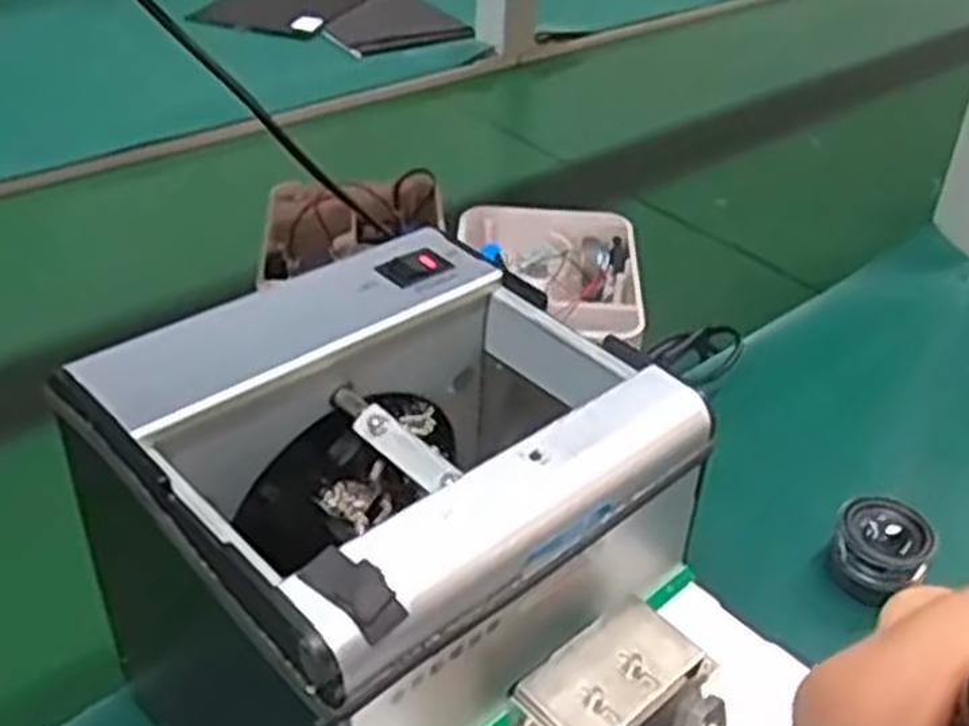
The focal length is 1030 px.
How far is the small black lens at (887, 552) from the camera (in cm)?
42.6
